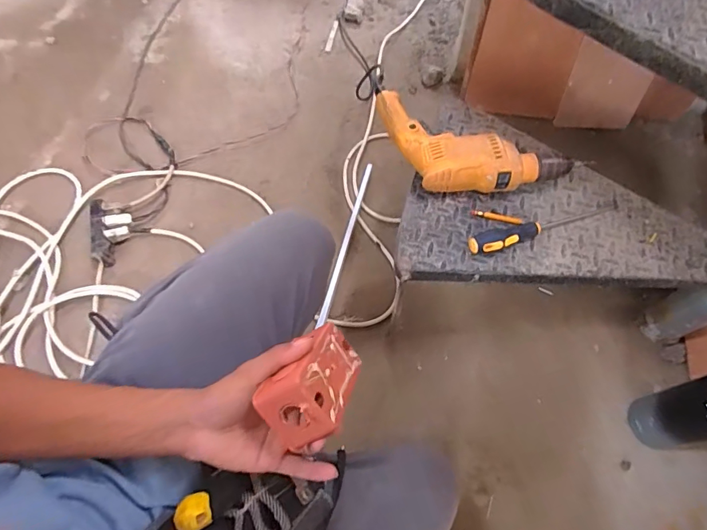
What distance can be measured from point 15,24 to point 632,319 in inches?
63.07

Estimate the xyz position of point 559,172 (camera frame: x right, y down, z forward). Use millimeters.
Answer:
(309, -138, 629)

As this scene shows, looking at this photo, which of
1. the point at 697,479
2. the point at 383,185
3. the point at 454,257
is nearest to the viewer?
the point at 454,257

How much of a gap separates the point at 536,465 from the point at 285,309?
52.1 cm

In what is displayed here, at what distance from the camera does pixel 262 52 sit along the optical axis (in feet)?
3.759

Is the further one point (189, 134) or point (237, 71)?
point (237, 71)

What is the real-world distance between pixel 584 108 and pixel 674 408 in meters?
0.679

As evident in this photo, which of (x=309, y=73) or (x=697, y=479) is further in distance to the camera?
(x=309, y=73)

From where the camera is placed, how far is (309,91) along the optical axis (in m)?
1.059

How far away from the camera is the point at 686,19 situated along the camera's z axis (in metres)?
0.492

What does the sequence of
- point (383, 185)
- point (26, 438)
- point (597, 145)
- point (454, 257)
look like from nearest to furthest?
1. point (26, 438)
2. point (454, 257)
3. point (383, 185)
4. point (597, 145)

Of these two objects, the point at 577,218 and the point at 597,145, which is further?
the point at 597,145

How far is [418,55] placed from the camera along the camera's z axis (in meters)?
1.153

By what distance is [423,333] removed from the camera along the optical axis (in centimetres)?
80.4

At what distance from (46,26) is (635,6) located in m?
1.330

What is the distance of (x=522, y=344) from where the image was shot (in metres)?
0.794

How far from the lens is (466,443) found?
2.389 feet

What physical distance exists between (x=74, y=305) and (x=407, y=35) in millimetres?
1004

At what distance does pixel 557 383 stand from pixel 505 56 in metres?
0.666

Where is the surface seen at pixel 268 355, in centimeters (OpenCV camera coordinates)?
(-6.9, 7.5, 37.1)

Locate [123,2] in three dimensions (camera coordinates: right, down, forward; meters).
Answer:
(-0.613, -0.709, 1.246)

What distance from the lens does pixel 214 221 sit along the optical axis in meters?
0.931

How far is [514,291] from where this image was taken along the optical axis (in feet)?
2.707
